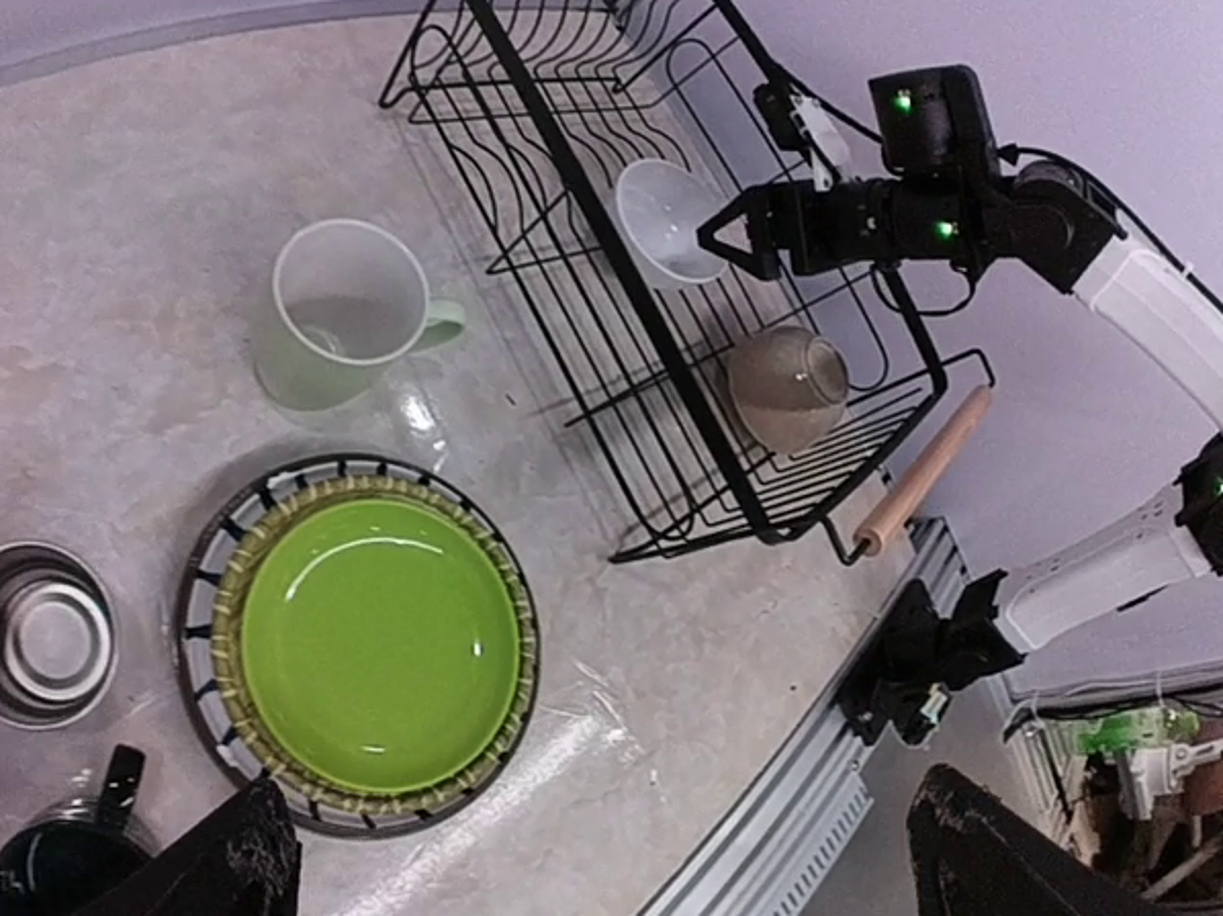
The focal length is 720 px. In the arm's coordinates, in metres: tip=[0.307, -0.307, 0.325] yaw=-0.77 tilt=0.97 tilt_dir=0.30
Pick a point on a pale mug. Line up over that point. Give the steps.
Pale mug: at (350, 307)
Where the gripper would land: (267, 740)
Offset right in the image ≈ 0.018 m
Offset up in the image ≈ 0.227 m
Image right, in the arm's axes = (cos(yaw), sin(yaw)) = (cos(-0.77), sin(-0.77)) = (0.718, -0.696)
Image up, in the arm's axes = (-sin(yaw), cos(yaw)) = (0.696, 0.718)
Move = offset right × image right + offset up × image up = 0.018 × (0.718, -0.696) + 0.227 × (0.696, 0.718) = (0.171, 0.150) m
New position = tip + move = (0.307, -0.307) + (0.171, 0.150) = (0.478, -0.157) m
Distance to move = √(0.171² + 0.150²) = 0.227 m
Already lined up (within 0.02 m)? 0.227 ≥ 0.02, so no
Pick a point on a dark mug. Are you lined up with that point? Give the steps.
Dark mug: at (82, 849)
Where the gripper would land: (267, 740)
Offset right in the image ≈ -0.087 m
Offset up in the image ≈ -0.054 m
Image right, in the arm's axes = (cos(yaw), sin(yaw)) = (cos(-0.77), sin(-0.77)) = (0.718, -0.696)
Image up, in the arm's axes = (-sin(yaw), cos(yaw)) = (0.696, 0.718)
Move = offset right × image right + offset up × image up = -0.087 × (0.718, -0.696) + (-0.054) × (0.696, 0.718) = (-0.100, 0.022) m
New position = tip + move = (0.307, -0.307) + (-0.100, 0.022) = (0.207, -0.285) m
Distance to move = √((-0.100)² + 0.022²) = 0.102 m
Lined up (within 0.02 m)? 0.102 ≥ 0.02, so no
